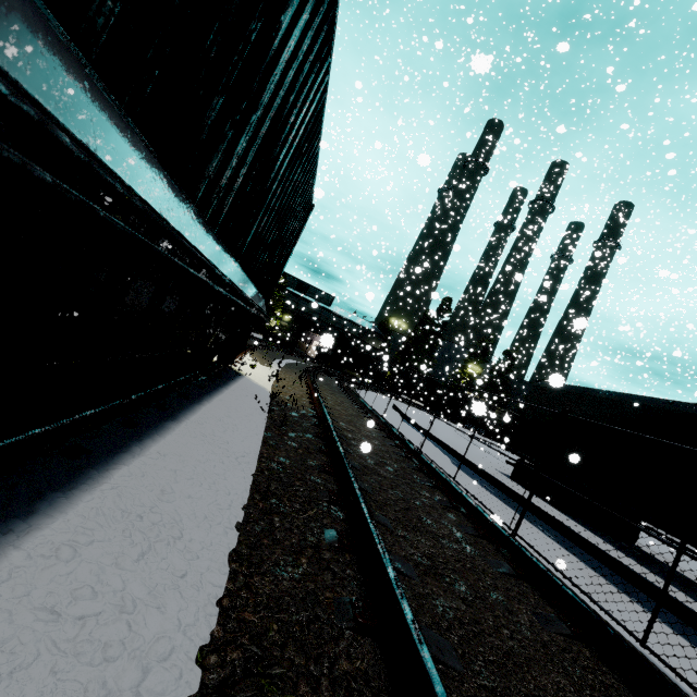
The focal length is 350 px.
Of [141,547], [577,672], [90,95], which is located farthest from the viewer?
[577,672]

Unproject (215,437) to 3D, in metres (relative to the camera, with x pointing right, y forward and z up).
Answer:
(-1.35, 3.53, -0.90)

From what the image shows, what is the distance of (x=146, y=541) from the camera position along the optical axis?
1760 mm

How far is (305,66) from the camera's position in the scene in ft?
9.79

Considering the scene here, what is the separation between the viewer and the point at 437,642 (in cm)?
199

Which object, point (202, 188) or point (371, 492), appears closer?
point (202, 188)

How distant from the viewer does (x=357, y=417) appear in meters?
9.78

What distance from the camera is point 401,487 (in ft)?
16.0

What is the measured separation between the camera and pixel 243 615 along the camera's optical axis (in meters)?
1.67

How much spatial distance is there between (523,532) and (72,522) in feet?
22.2

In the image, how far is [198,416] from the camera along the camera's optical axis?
12.4ft

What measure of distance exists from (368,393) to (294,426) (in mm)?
21436

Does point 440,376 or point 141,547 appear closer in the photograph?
point 141,547

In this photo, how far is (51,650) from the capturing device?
111 cm

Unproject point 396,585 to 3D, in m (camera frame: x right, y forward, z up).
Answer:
(0.28, 1.98, -1.35)

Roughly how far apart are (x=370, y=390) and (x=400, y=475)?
2745cm

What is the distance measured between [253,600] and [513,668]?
65.6 inches

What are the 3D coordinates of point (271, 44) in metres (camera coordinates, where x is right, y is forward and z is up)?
(-0.48, 2.16, 1.89)

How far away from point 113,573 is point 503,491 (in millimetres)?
10699

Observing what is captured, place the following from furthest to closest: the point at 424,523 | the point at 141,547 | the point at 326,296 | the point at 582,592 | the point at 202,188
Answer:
the point at 326,296 > the point at 582,592 > the point at 424,523 > the point at 202,188 > the point at 141,547

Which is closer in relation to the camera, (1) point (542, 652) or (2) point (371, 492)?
(1) point (542, 652)

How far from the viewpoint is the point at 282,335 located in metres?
52.6

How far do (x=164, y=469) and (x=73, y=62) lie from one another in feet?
7.40
